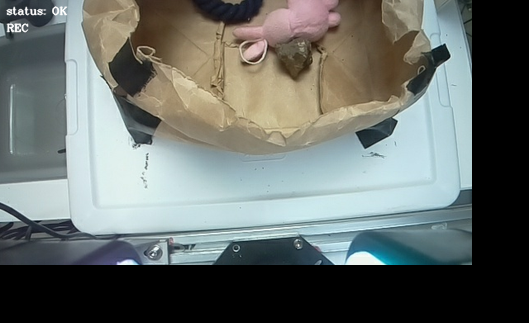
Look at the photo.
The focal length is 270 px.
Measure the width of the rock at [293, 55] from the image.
The rock at [293, 55]: about 3.0 cm.

